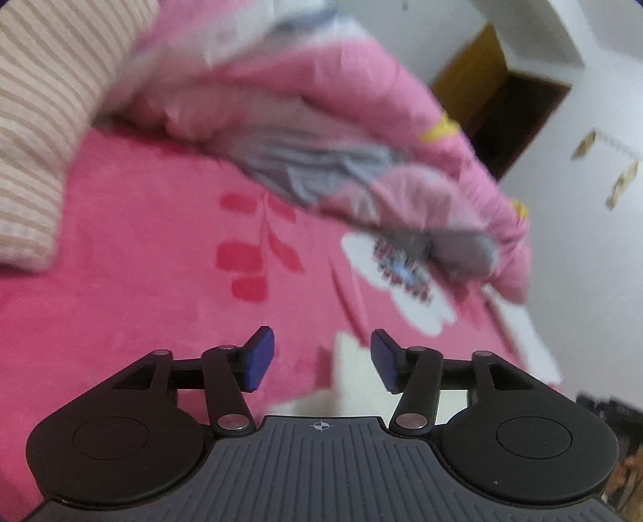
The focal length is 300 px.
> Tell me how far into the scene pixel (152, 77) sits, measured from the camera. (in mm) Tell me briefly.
Along the camera's viewing axis, pixel (152, 77) is 228 mm out.
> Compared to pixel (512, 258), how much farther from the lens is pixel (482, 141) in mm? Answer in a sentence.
The offset in depth of pixel (482, 141) relative to pixel (512, 258) is 1464 mm.
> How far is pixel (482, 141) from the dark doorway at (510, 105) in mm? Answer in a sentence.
The real-world distance between pixel (482, 141) and the dark doorway at (510, 105) is approximately 477 mm.
